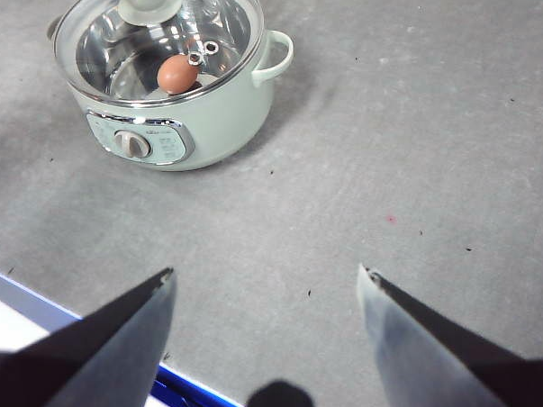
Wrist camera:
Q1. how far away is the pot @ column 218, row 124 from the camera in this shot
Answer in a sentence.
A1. I'd estimate 45.2 centimetres.

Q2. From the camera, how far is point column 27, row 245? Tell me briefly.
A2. About 48.6 centimetres.

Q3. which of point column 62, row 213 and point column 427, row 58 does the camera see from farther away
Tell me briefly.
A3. Point column 427, row 58, by depth.

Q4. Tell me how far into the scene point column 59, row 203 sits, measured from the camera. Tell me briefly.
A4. About 51.1 centimetres from the camera.

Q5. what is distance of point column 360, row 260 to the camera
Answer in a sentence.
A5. That's 45.4 centimetres.

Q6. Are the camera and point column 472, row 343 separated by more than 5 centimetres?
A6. yes

